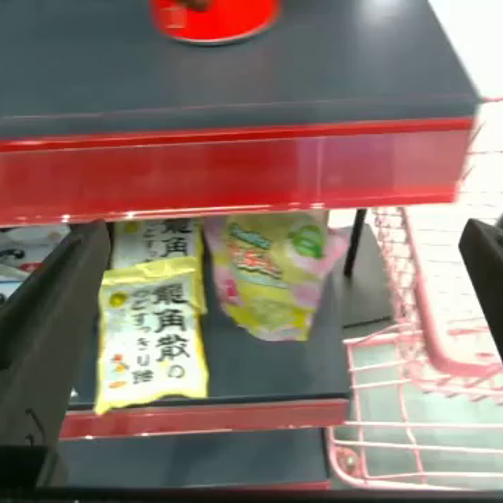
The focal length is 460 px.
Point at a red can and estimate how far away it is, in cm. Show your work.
Position in the image: (200, 21)
Edges: (155, 22), (271, 22)
Apparent size = 271 - 155 = 116 px
Actual size ~ 5.9 cm
Depth = focal length * actual size / apparent size = 460 * 5.9 / 116 = 23.4 cm
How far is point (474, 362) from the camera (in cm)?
33.4
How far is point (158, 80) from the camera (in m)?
0.21
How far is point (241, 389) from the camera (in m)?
0.54
